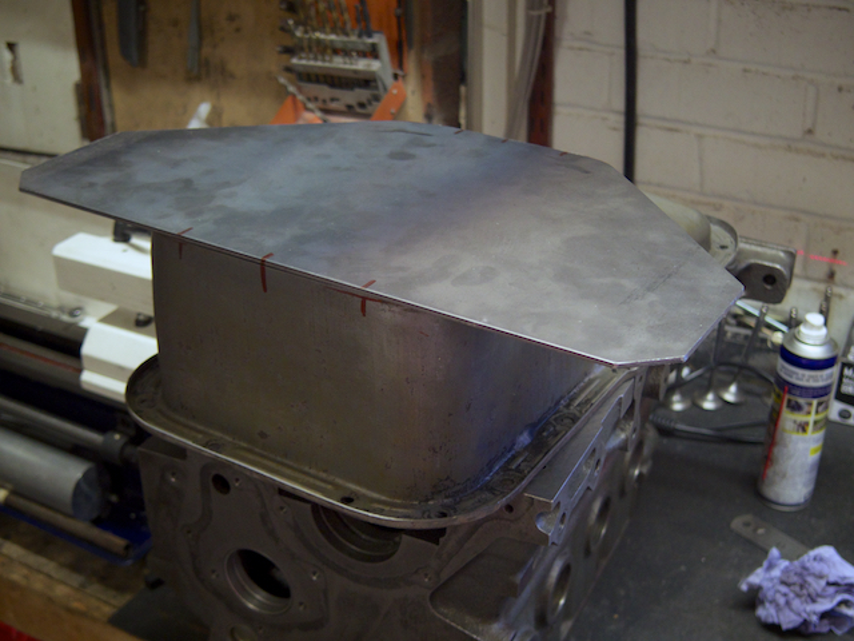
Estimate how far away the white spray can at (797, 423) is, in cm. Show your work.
Edge pixels: (813, 312), (782, 509)
Physical size ≈ 19.3 cm
Size in pixels = sqrt((813 - 782)^2 + (509 - 312)^2) = 199 px
Focal length ≈ 1160 px
Distance = focal length * physical size / size in pixels = 1160 * 19.3 / 199 = 112.5 cm
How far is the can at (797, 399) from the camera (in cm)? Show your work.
Edge pixels: (815, 313), (782, 509)
Physical size ≈ 19.2 cm
Size in pixels = sqrt((815 - 782)^2 + (509 - 313)^2) = 199 px
Distance = focal length * physical size / size in pixels = 1160 * 19.2 / 199 = 111.9 cm
